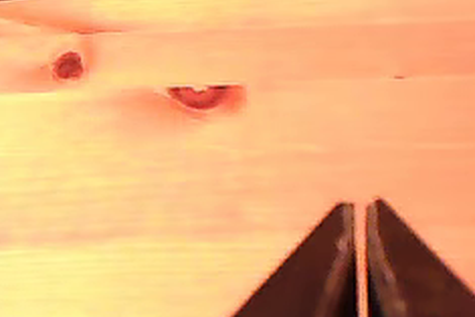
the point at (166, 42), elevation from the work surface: 0.0 inches
